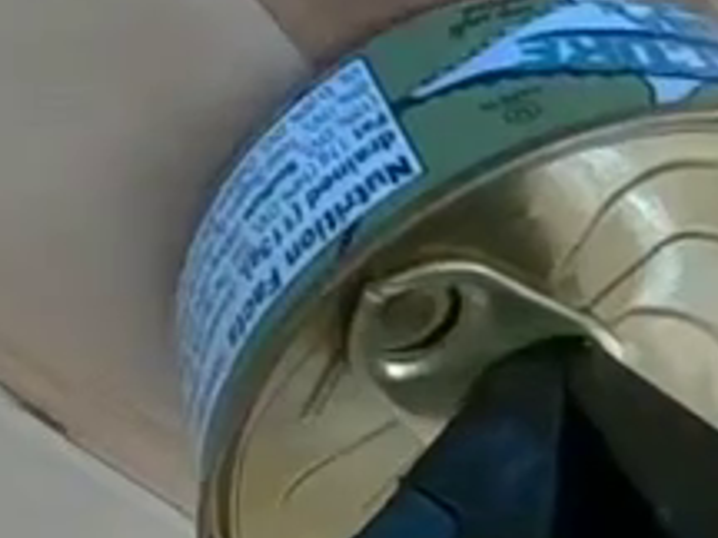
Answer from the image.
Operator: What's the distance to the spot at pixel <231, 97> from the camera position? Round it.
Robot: 4 inches
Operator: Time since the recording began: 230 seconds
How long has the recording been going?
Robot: The recording has been going for 230 seconds.
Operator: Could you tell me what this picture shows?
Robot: It shows a close-up of a round can with a gold-coloured pull-tab lid and a green, white and blue label, with a dark gripper tip in front of it.
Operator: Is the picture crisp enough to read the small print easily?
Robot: No, the picture is rather blurry and the small print is hard to read.
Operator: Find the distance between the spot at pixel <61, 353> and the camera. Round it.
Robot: 5 inches
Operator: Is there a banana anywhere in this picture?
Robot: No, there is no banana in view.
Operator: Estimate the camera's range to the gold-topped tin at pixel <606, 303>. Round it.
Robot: 4 inches
